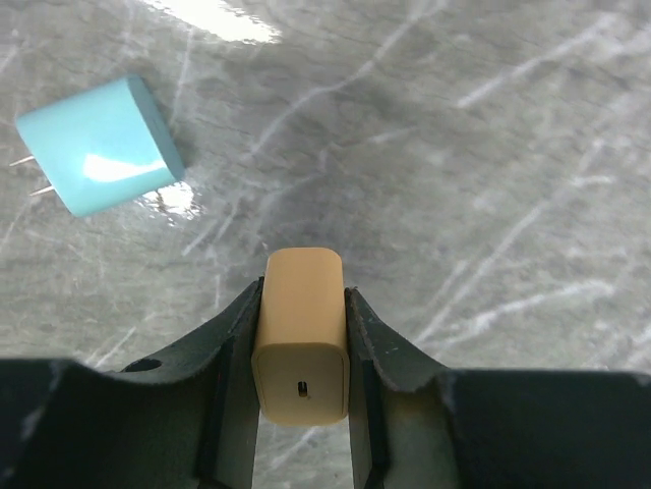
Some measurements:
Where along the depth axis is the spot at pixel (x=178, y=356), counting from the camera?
8.2 cm.
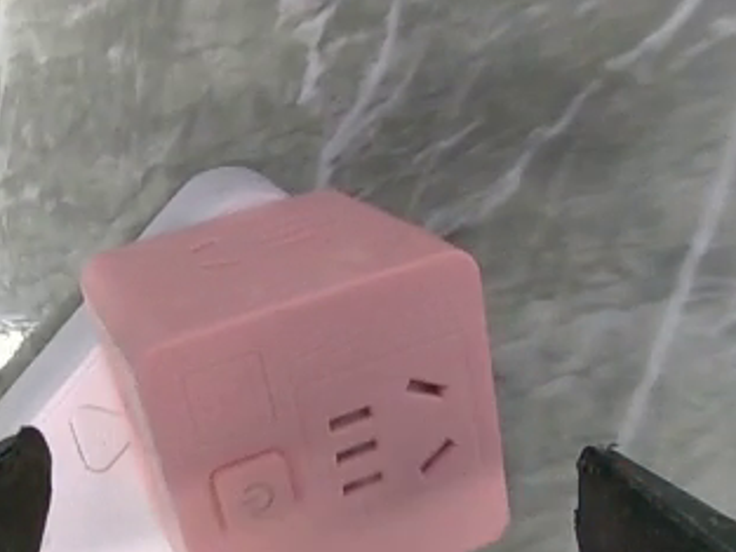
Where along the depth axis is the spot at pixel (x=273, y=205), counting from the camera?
18.5 cm.
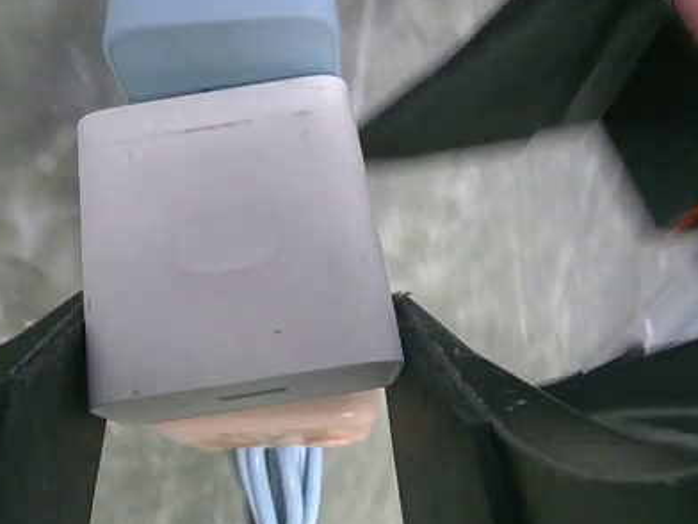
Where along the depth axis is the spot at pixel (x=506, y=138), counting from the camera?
19.8 cm.
